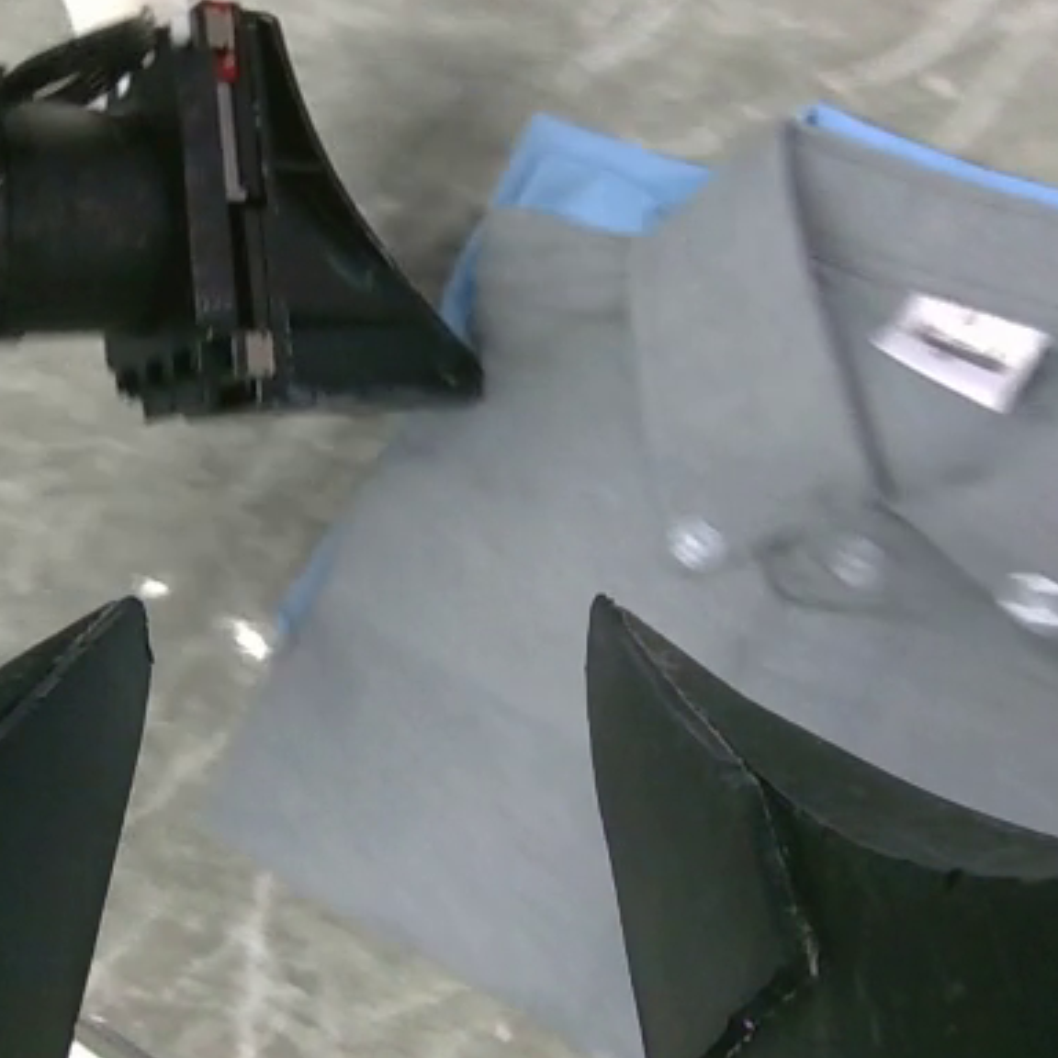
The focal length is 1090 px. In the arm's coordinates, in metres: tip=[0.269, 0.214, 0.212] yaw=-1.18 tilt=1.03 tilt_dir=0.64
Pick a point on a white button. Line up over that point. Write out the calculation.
White button: pixel (1048, 610)
Spot straight below the gripper: (641, 621)
Gap right in the image ≈ 0.104 m
Gap up in the image ≈ 0.004 m
Image right, in the arm's axes = (cos(yaw), sin(yaw)) = (cos(-1.18), sin(-1.18)) = (0.381, -0.925)
Image up, in the arm's axes = (-sin(yaw), cos(yaw)) = (0.925, 0.381)
Move = gap right * image right + gap up * image up = 0.104 * (0.381, -0.925) + 0.004 * (0.925, 0.381) = (0.043, -0.095) m
Target = tip + move = (0.269, 0.214) + (0.043, -0.095) = (0.312, 0.119) m
Distance to move = sqrt(0.043^2 + (-0.095)^2) = 0.104 m
Already lined up (within 0.02 m)? 0.104 >= 0.02, so no
